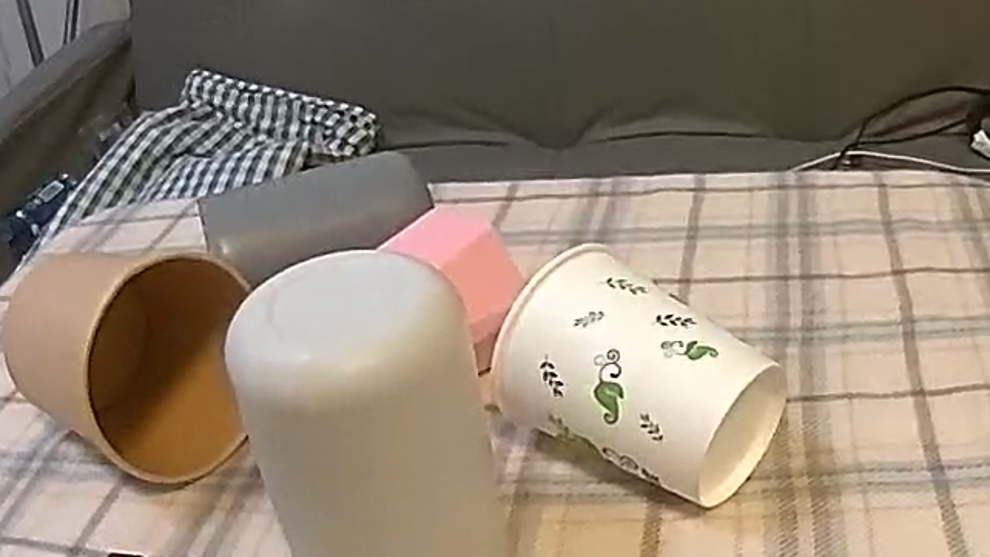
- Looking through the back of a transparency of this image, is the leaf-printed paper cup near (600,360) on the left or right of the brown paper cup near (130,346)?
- left
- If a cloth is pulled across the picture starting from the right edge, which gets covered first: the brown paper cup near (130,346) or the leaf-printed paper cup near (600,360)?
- the leaf-printed paper cup
